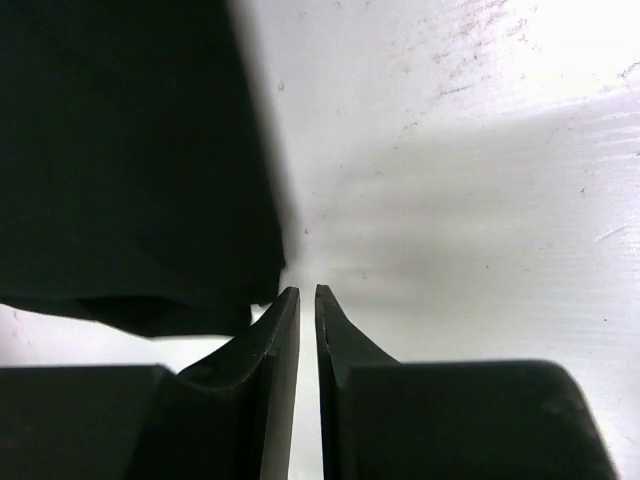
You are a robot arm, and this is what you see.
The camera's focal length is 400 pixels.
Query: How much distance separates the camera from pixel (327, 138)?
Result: Roughly 16.3 cm.
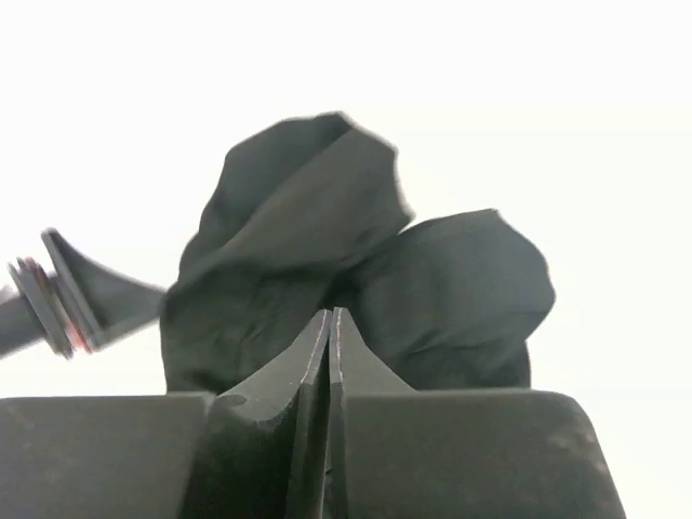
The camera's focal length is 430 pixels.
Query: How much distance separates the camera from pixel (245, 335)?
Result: Roughly 28.0 cm.
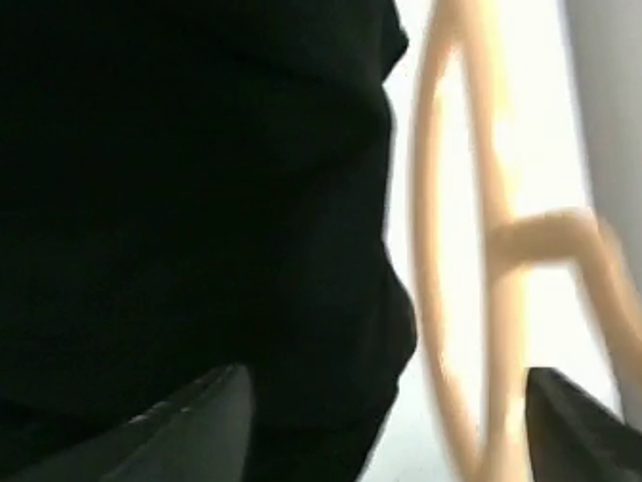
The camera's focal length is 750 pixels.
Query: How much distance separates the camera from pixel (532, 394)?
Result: Roughly 13.5 cm.
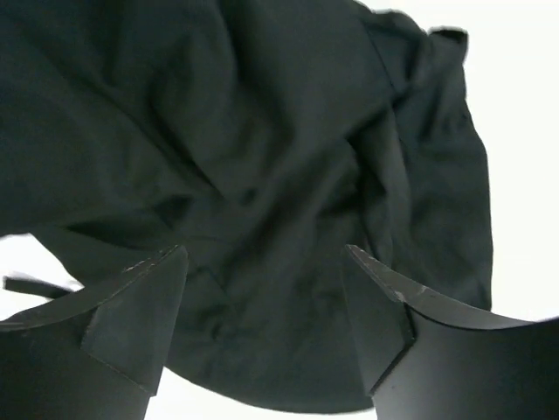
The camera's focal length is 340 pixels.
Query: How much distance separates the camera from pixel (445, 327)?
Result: Roughly 6.2 cm.
